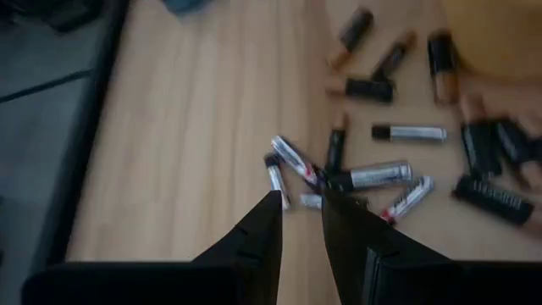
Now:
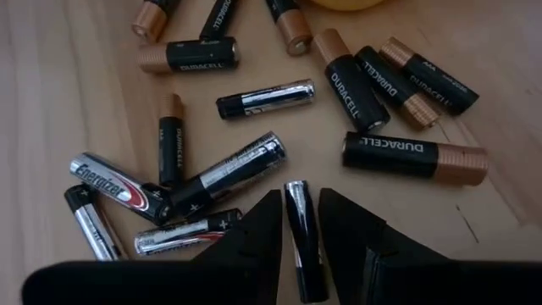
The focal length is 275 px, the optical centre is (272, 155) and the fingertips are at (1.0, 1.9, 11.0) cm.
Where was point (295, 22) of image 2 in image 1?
[447, 83]
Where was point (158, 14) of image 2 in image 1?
[344, 53]
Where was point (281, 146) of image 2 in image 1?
[410, 171]
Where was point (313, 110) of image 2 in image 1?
[442, 148]
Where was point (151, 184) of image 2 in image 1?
[316, 166]
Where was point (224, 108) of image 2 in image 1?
[376, 129]
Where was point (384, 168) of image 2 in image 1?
[483, 205]
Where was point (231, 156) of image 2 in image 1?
[374, 164]
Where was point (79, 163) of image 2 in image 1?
[276, 140]
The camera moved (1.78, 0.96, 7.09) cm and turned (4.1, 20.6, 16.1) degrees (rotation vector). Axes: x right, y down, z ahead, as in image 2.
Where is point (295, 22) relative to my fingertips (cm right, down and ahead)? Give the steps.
Match in image 1: (447, 83)
Lens distortion: small
Corrected for the turn = (447, 83) rotated by (-4.1, -20.6, -16.1) degrees = (310, 85)
Parallax in y = 85 - 22 = 63 px
Pixels from centre = 85 - 155 = -70 px
Depth = (focal length * move down - pixels from centre * move ahead) / parallax = (275 * 0.96 - (-70) * 7.09) / 63 = (264 - (-496.3)) / 63 = 760.3 / 63 = 12.1 cm
Right of the camera = (x - centre x) * depth / focal length = (295 - 272) * 12.1 / 275 = 1.0 cm
Down from the camera = (y - centre y) * depth / focal length = (22 - 155) * 12.1 / 275 = -5.9 cm
From the fingertips = (right, down, depth) - fingertips = (1.0, -5.9, 12.1) - (1.0, 1.9, 11.0) = (0.0, -7.8, 1.1) cm
Between the fingers? no
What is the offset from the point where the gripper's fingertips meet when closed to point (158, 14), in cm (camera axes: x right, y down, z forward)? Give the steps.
Match in image 1: (344, 53)
Lens distortion: small
Corrected for the turn = (344, 53) rotated by (-4.1, -20.6, -16.1) degrees = (217, 74)
Parallax in y = 74 - 14 = 60 px
Pixels from centre = 74 - 155 = -81 px
Depth = (focal length * move down - pixels from centre * move ahead) / parallax = (275 * 0.96 - (-81) * 7.09) / 60 = (264 - (-574.29)) / 60 = 838.29 / 60 = 14.0 cm
Right of the camera = (x - centre x) * depth / focal length = (158 - 272) * 14.0 / 275 = -5.8 cm
Down from the camera = (y - centre y) * depth / focal length = (14 - 155) * 14.0 / 275 = -7.2 cm
From the fingertips = (right, down, depth) - fingertips = (-5.8, -7.2, 14.0) - (1.0, 1.9, 11.0) = (-6.8, -9.1, 3.0) cm
Between the fingers? no
